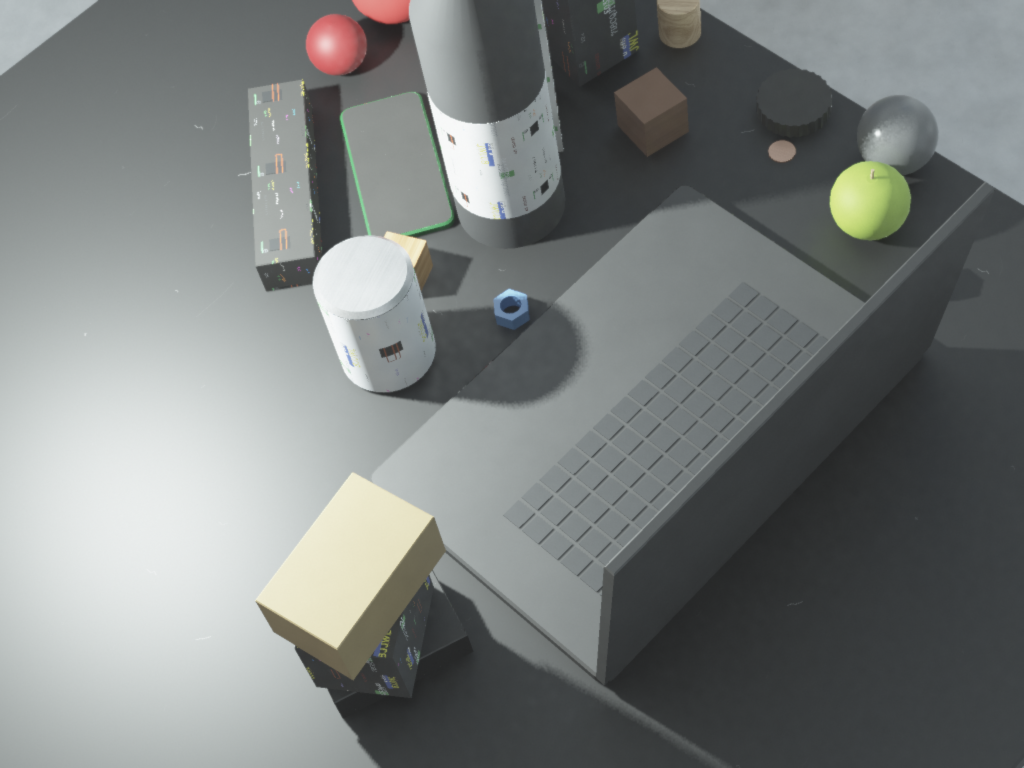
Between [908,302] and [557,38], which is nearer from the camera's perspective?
[908,302]

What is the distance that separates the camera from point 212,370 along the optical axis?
1.400 m

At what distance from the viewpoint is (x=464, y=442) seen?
1.324 meters

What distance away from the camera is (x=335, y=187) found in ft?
4.856

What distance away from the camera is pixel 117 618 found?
1297 millimetres

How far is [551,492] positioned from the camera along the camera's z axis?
4.244 ft

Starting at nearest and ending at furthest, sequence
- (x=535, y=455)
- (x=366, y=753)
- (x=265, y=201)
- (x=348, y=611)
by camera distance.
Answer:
(x=348, y=611)
(x=366, y=753)
(x=535, y=455)
(x=265, y=201)

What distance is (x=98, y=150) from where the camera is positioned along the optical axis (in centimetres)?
153.3

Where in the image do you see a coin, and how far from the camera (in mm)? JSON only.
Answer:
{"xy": [782, 151], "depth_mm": 1440}

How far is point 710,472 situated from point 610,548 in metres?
0.233

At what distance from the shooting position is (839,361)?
1.107 m

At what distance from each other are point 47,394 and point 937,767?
72.8 cm

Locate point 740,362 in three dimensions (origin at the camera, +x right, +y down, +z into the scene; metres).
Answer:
(0.170, -0.016, 1.331)

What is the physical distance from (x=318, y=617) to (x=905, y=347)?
45.1 centimetres

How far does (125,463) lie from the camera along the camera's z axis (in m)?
1.365

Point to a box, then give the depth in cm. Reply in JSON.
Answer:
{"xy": [352, 575], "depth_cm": 112.4}

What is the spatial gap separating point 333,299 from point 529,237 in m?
0.202

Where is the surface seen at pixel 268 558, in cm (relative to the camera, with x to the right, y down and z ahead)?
(-17.8, 12.8, 130.7)
